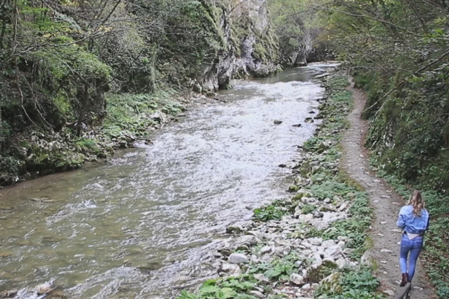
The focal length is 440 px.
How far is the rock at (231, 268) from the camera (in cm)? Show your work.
Edges: (220, 267), (241, 270)
Real size ≈ 37.4 cm
Size in pixels = √((241 - 220)² + (270 - 267)²) = 21 px
Depth = focal length · real size / size in pixels = 440 · 37.4 / 21 = 783.6 cm
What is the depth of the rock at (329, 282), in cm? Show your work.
Edges: (318, 286), (340, 286)
Real size ≈ 31.1 cm
Size in pixels = 340 - 318 = 22 px
Depth = focal length · real size / size in pixels = 440 · 31.1 / 22 = 622.0 cm
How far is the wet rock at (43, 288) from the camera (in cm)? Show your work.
Edges: (34, 291), (54, 285)
Real size ≈ 34.5 cm
Size in pixels = √((54 - 34)² + (291 - 285)²) = 21 px
Depth = focal length · real size / size in pixels = 440 · 34.5 / 21 = 722.9 cm
